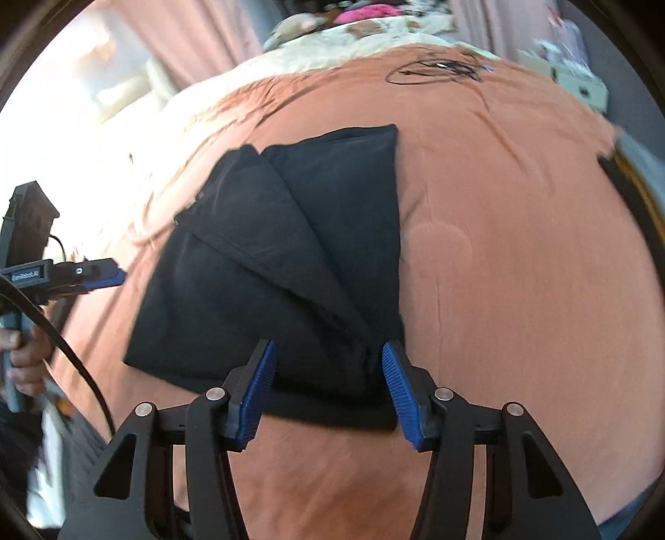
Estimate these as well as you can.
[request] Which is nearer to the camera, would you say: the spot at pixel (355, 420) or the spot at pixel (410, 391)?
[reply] The spot at pixel (410, 391)
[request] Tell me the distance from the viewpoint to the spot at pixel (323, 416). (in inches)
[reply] 6.7 in
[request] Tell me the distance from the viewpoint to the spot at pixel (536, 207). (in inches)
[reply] 8.5 in
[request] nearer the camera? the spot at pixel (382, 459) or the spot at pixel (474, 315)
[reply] The spot at pixel (382, 459)
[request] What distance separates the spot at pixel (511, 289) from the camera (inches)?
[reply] 7.1 in
